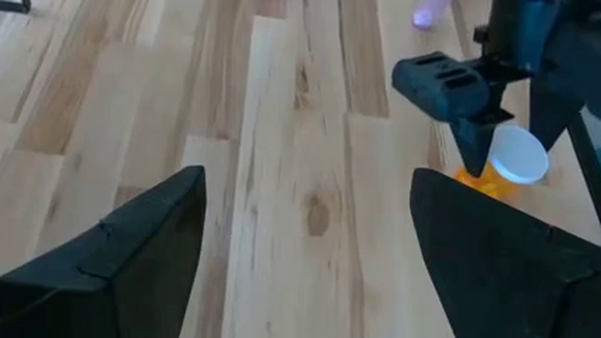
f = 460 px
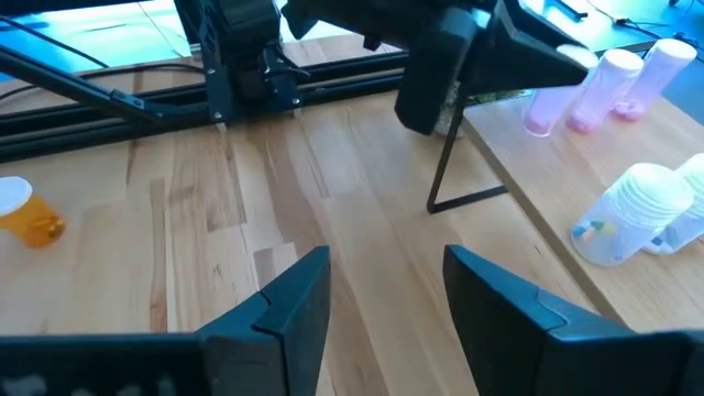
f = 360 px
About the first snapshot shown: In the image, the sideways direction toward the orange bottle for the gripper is right.
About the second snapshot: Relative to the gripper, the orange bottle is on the left.
